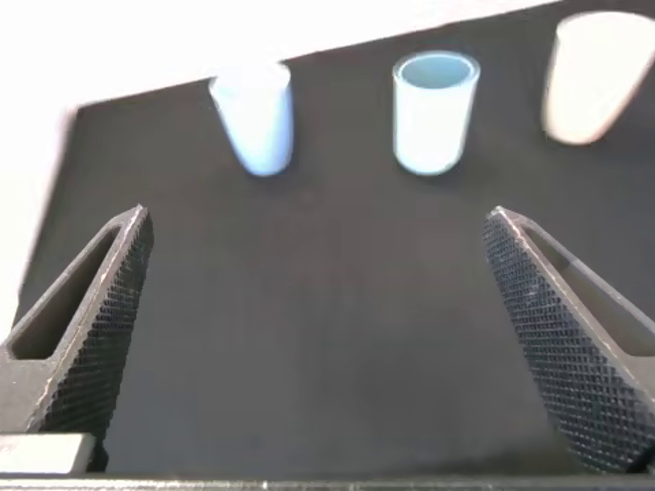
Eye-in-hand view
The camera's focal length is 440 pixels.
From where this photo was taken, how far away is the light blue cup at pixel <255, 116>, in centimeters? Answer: Roughly 42.8 cm
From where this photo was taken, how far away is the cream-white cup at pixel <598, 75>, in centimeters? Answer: Roughly 41.3 cm
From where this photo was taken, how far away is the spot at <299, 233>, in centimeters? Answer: Roughly 42.9 cm
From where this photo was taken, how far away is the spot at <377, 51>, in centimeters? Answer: Roughly 64.9 cm
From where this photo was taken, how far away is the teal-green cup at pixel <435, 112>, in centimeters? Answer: Roughly 40.6 cm
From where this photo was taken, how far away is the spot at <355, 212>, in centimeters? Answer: Roughly 44.2 cm
